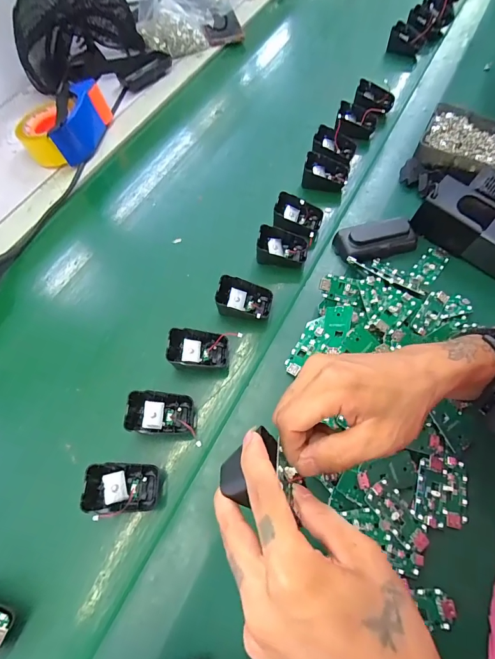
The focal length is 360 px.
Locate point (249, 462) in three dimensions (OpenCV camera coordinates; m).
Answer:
(0.001, 0.077, 0.210)

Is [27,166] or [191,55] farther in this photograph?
[191,55]

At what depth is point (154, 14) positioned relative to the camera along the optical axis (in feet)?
2.310

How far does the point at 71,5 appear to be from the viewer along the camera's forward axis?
689mm

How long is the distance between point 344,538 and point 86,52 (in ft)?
3.047

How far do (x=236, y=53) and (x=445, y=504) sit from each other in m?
0.902

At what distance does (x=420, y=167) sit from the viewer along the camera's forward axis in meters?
0.544

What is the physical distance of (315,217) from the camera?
20.42 inches

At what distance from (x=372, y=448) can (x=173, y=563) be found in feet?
0.755

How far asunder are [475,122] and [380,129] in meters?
0.142

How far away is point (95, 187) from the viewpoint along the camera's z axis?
2.166ft

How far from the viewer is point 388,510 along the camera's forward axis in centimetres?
34.1

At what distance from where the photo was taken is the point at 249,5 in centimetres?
87.3

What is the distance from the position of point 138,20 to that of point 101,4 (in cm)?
7.2

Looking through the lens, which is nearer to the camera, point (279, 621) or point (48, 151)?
point (279, 621)

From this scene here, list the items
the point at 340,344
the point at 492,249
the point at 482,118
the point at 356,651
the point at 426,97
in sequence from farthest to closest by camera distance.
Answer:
the point at 426,97, the point at 482,118, the point at 492,249, the point at 340,344, the point at 356,651

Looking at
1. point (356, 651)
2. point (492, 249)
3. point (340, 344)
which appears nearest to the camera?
point (356, 651)

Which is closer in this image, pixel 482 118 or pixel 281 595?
pixel 281 595

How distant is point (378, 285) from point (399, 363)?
0.206 m

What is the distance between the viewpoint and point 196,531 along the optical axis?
13.45 inches

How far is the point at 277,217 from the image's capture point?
1.612 ft

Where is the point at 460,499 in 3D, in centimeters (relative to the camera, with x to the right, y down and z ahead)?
(21.2, 17.0, 36.0)

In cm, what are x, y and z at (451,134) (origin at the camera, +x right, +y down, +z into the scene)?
(32.2, -30.6, 57.0)
